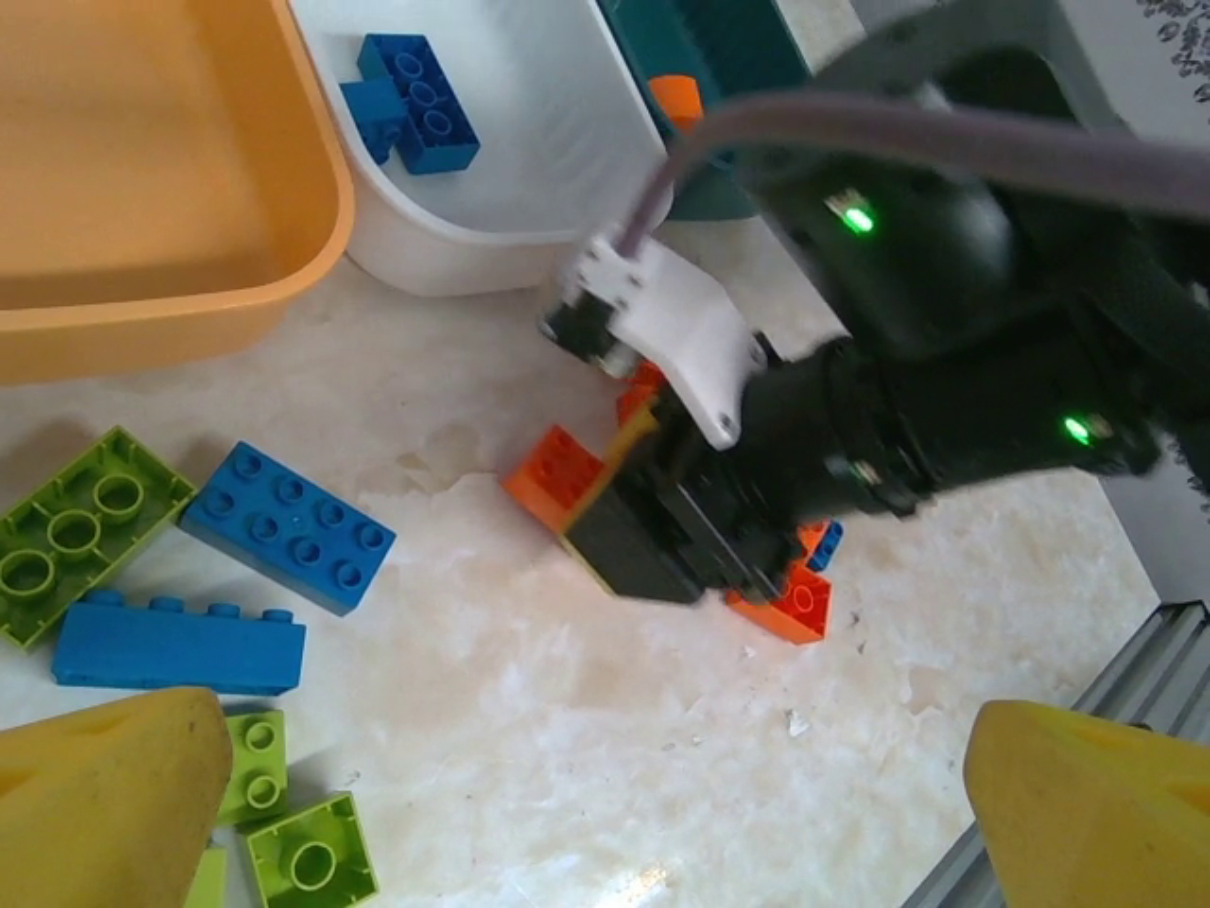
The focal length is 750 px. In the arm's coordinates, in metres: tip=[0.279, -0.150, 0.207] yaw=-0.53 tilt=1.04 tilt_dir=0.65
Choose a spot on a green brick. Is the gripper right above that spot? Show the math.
Green brick: pixel (65, 540)
Where the gripper would land: (282, 787)
Gap right in the picture ≈ -0.076 m
Gap up in the picture ≈ 0.066 m
Picture right, in the arm's axes = (cos(yaw), sin(yaw)) = (cos(-0.53), sin(-0.53)) = (0.863, -0.506)
Picture up, in the arm's axes = (-sin(yaw), cos(yaw)) = (0.506, 0.863)
Move = gap right × picture right + gap up × picture up = -0.076 × (0.863, -0.506) + 0.066 × (0.506, 0.863) = (-0.032, 0.095) m
Goal = tip + move = (0.279, -0.150) + (-0.032, 0.095) = (0.247, -0.055) m
Length of the move = √((-0.032)² + 0.095²) = 0.100 m
Lined up (within 0.02 m)? 0.100 ≥ 0.02, so no
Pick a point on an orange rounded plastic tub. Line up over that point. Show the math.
Orange rounded plastic tub: pixel (178, 188)
Where the gripper would land: (282, 787)
Gap right in the picture ≈ -0.078 m
Gap up in the picture ≈ 0.214 m
Picture right, in the arm's axes = (cos(yaw), sin(yaw)) = (cos(-0.53), sin(-0.53)) = (0.863, -0.506)
Picture up, in the arm's axes = (-sin(yaw), cos(yaw)) = (0.506, 0.863)
Move = gap right × picture right + gap up × picture up = -0.078 × (0.863, -0.506) + 0.214 × (0.506, 0.863) = (0.041, 0.224) m
Goal = tip + move = (0.279, -0.150) + (0.041, 0.224) = (0.320, 0.074) m
Length of the move = √(0.041² + 0.224²) = 0.228 m
Lined up already (within 0.02 m)? 0.228 ≥ 0.02, so no
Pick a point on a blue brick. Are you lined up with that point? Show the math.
Blue brick: pixel (439, 142)
Where the gripper would land: (282, 787)
Gap right in the picture ≈ 0.017 m
Gap up in the picture ≈ 0.276 m
Picture right, in the arm's axes = (cos(yaw), sin(yaw)) = (cos(-0.53), sin(-0.53)) = (0.863, -0.506)
Picture up, in the arm's axes = (-sin(yaw), cos(yaw)) = (0.506, 0.863)
Move = gap right × picture right + gap up × picture up = 0.017 × (0.863, -0.506) + 0.276 × (0.506, 0.863) = (0.154, 0.230) m
Goal = tip + move = (0.279, -0.150) + (0.154, 0.230) = (0.433, 0.080) m
Length of the move = √(0.154² + 0.230²) = 0.277 m
Lined up (within 0.02 m)? 0.277 ≥ 0.02, so no
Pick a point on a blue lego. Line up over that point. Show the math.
Blue lego: pixel (258, 511)
Where the gripper would land: (282, 787)
Gap right in the picture ≈ -0.025 m
Gap up in the picture ≈ 0.084 m
Picture right, in the arm's axes = (cos(yaw), sin(yaw)) = (cos(-0.53), sin(-0.53)) = (0.863, -0.506)
Picture up, in the arm's axes = (-sin(yaw), cos(yaw)) = (0.506, 0.863)
Move = gap right × picture right + gap up × picture up = -0.025 × (0.863, -0.506) + 0.084 × (0.506, 0.863) = (0.021, 0.085) m
Goal = tip + move = (0.279, -0.150) + (0.021, 0.085) = (0.300, -0.065) m
Length of the move = √(0.021² + 0.085²) = 0.088 m
Lined up already (within 0.02 m)? 0.088 ≥ 0.02, so no
